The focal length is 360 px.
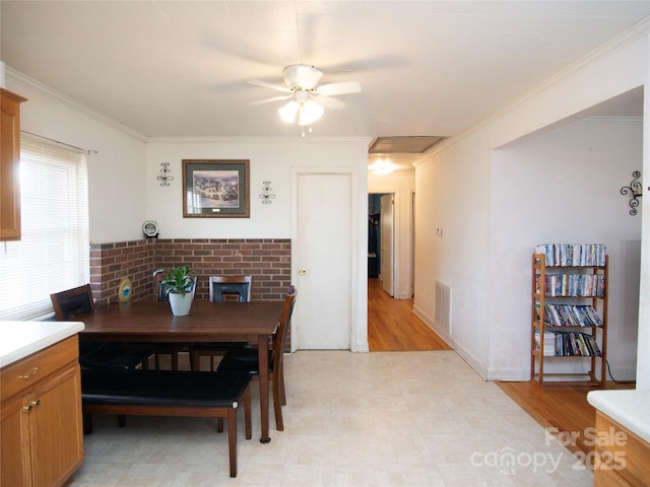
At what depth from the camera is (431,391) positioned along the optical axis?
119 inches

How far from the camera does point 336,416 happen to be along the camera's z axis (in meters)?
2.62

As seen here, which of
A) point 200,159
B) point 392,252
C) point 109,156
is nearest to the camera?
point 109,156

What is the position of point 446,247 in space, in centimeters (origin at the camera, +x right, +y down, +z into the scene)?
(145, 4, 433)

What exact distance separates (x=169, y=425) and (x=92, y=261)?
147 cm

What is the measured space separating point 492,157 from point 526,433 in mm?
2148

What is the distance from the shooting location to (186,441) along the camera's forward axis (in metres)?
2.33

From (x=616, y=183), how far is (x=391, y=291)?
4179 millimetres

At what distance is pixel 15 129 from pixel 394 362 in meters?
3.40

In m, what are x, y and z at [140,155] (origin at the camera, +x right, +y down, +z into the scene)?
(-1.91, -0.91, 3.76)

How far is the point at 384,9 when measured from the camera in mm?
1586

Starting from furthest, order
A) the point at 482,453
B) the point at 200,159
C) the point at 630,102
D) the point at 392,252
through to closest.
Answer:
the point at 392,252 > the point at 200,159 > the point at 630,102 > the point at 482,453

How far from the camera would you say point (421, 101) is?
9.02ft

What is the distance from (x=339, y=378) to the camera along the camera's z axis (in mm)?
3262

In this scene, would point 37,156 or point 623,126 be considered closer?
point 37,156

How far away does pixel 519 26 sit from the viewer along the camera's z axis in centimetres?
172

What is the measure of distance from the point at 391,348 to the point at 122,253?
292cm

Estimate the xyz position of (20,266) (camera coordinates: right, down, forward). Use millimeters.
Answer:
(-1978, 149, 2357)

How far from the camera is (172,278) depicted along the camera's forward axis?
2619 millimetres

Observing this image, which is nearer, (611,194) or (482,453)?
(482,453)

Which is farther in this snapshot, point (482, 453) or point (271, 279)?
point (271, 279)

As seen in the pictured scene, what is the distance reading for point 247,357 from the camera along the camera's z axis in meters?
2.62

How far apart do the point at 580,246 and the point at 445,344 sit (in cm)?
181
